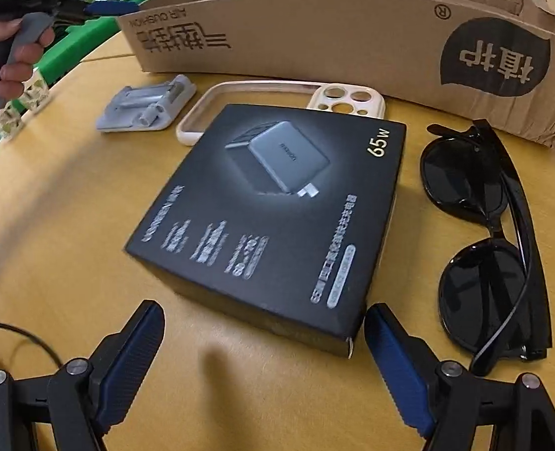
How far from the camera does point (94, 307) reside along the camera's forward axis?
0.518 ft

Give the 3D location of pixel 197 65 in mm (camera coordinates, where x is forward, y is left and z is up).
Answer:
(269, 78, 159)

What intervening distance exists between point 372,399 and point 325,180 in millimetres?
90

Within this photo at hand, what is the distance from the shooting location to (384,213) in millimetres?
105

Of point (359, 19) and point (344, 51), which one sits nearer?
point (359, 19)

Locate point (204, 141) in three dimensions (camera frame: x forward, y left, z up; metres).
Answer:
(0.144, 0.035, 0.041)

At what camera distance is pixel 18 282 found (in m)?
0.185

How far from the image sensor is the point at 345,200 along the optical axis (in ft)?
0.365

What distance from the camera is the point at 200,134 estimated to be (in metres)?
0.204

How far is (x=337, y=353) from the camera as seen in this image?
4.33 inches

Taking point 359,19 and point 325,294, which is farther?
point 359,19

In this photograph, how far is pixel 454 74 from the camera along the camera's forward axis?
0.156m

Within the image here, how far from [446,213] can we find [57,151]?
0.376m

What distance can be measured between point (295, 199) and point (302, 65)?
15.3 centimetres

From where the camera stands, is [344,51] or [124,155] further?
[124,155]

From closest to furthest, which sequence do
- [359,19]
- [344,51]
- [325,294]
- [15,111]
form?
[325,294] < [359,19] < [344,51] < [15,111]

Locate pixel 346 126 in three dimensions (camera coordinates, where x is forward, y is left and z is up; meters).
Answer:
(0.132, -0.032, 0.045)

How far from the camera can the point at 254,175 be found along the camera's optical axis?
0.126 m

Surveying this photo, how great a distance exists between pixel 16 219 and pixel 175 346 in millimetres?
250

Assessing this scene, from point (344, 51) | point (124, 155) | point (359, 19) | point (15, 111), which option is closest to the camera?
point (359, 19)

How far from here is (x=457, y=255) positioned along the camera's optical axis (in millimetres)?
126

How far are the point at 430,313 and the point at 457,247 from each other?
0.036 metres

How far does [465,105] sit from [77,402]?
0.802 feet
